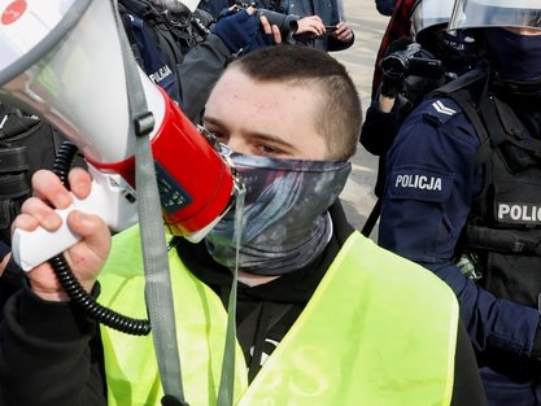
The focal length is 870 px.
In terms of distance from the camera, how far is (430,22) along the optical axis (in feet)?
12.7

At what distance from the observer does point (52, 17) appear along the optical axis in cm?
121

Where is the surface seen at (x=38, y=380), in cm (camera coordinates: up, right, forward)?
(-29, -38, 142)

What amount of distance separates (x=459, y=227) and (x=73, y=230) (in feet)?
5.08

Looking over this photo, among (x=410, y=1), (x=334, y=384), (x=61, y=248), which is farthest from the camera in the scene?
(x=410, y=1)

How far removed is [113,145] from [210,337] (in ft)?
1.67

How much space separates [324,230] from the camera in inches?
68.3

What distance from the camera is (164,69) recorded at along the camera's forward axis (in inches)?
148

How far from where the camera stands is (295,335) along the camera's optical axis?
5.14 ft

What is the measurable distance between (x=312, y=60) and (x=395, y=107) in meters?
2.02

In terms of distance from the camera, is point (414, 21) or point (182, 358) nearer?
point (182, 358)

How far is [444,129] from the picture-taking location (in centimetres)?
256

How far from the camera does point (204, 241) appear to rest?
1594 mm

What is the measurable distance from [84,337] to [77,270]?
16cm

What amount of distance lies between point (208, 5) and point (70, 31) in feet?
19.0

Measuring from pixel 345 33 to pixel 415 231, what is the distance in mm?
2385

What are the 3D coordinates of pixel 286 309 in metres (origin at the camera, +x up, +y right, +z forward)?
(-0.21, 0.03, 1.69)

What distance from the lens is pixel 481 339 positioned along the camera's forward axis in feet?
8.07

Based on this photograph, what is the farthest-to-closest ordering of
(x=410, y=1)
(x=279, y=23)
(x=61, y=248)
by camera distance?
(x=410, y=1)
(x=279, y=23)
(x=61, y=248)

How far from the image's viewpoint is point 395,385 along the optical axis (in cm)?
156

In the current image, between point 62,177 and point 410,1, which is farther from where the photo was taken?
point 410,1

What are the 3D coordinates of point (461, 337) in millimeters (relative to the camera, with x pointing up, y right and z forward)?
(-256, 360, 1675)
